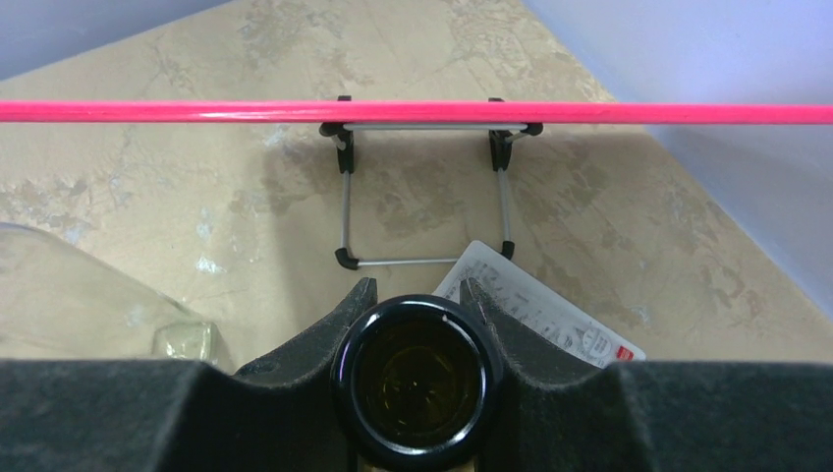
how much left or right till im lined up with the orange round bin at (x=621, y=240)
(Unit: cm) Not in the image
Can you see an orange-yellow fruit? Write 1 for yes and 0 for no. 0
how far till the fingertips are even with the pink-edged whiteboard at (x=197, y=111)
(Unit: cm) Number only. 2.9
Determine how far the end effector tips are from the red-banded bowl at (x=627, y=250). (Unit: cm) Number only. Not found
